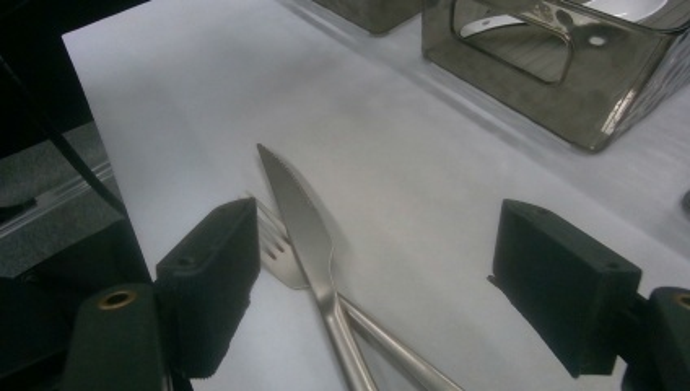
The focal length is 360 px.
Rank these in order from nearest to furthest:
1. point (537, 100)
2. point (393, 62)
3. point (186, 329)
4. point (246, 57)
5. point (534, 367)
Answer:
point (186, 329) < point (534, 367) < point (537, 100) < point (393, 62) < point (246, 57)

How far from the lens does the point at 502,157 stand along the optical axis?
0.709ft

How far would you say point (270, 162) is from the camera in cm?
23.1

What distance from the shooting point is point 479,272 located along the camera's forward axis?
177 millimetres

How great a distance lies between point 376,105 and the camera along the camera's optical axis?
0.855 feet

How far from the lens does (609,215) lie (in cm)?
18.4

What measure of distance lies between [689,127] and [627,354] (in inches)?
8.68

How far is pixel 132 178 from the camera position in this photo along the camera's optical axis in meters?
0.252

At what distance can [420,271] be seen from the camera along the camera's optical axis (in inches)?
7.15

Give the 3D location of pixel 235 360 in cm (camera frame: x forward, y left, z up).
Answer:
(16.8, 5.2, -7.9)

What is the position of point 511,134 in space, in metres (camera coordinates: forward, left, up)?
(0.226, -0.107, 0.039)

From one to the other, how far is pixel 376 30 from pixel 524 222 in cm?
27.0

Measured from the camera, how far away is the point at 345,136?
0.809 ft

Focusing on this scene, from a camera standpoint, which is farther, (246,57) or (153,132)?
(246,57)

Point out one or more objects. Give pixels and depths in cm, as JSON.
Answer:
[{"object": "fork", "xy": [274, 250], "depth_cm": 19.9}, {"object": "knife", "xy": [305, 228], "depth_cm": 19.4}]

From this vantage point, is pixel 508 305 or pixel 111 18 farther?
pixel 111 18

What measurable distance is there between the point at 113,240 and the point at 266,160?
175 millimetres
